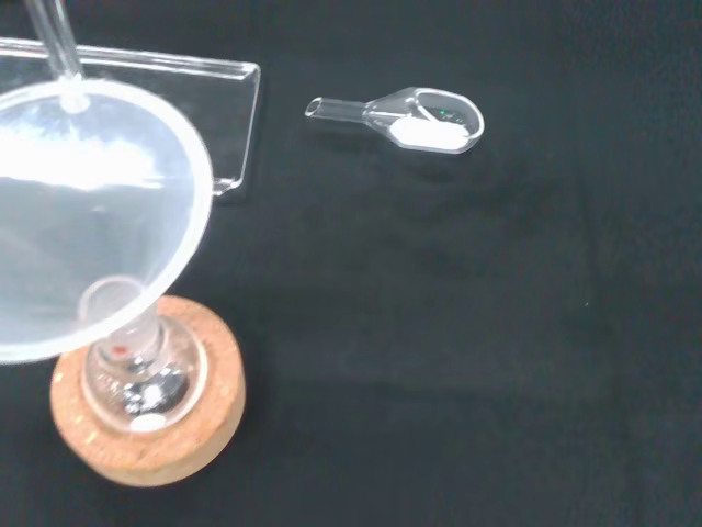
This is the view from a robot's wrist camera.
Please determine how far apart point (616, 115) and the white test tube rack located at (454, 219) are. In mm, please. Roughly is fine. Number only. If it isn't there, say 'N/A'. N/A
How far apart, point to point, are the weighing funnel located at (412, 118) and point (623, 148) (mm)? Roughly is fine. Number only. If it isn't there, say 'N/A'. 133
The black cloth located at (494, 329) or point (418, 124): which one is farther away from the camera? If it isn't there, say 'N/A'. point (418, 124)
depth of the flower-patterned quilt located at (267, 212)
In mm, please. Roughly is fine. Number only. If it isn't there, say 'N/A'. N/A
